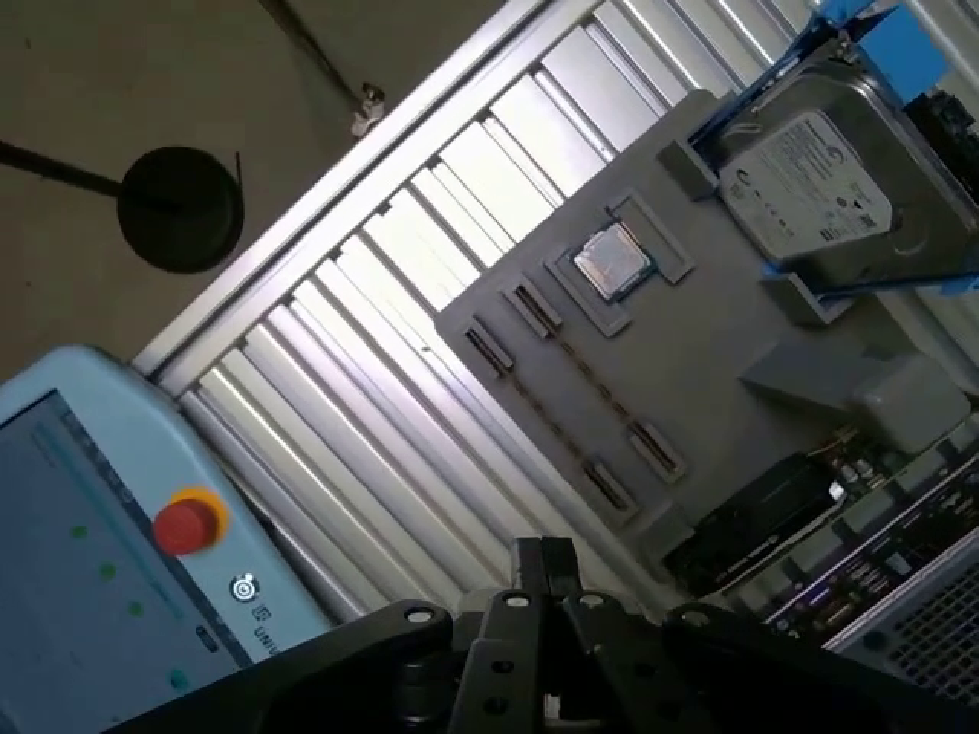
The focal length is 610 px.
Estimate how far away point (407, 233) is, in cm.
35.6
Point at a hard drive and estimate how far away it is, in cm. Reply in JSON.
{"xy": [834, 182], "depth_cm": 24.4}
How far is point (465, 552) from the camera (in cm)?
37.4
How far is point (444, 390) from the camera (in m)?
0.36
